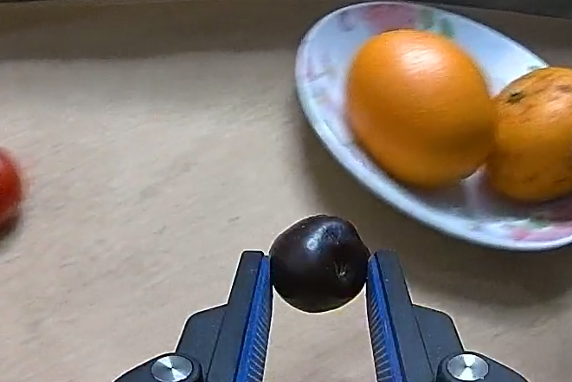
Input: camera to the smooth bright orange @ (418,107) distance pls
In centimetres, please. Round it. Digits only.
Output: 21
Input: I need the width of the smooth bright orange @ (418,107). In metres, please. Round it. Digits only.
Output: 0.07
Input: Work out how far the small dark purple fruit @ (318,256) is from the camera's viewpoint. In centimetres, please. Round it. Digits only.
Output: 12
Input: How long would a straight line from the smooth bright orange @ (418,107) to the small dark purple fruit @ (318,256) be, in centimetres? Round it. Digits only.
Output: 11
